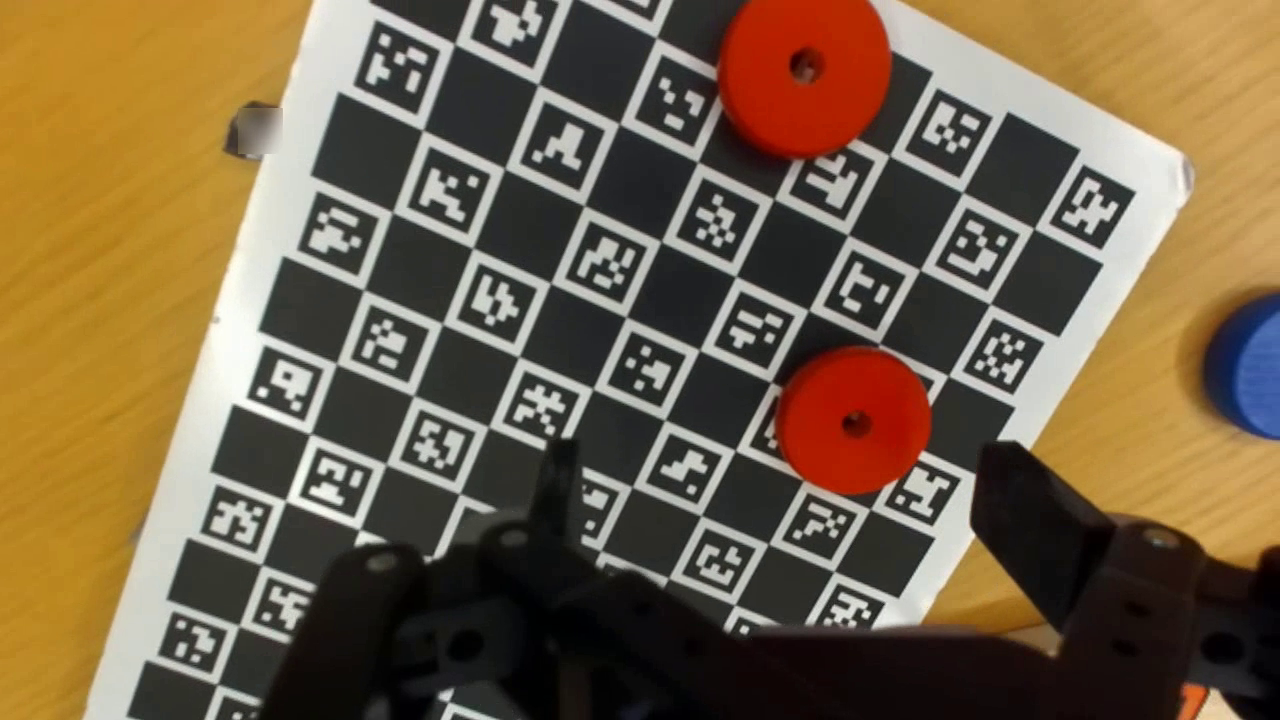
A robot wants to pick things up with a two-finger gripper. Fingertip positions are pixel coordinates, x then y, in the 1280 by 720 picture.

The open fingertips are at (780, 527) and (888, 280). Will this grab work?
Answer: Yes

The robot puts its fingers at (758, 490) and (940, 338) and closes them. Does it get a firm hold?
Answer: Yes

